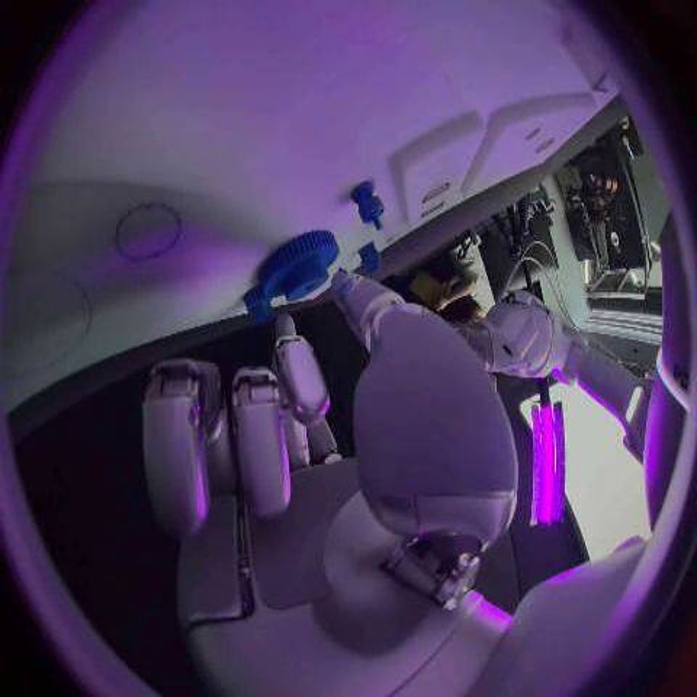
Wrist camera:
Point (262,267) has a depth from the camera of 12 centimeters.
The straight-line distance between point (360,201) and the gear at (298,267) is 5 centimeters.
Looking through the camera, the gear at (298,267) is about 12 centimeters away.
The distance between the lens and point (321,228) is 12 centimeters.
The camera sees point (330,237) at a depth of 12 centimeters.
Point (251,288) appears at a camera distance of 14 centimeters.
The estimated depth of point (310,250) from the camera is 11 centimeters.
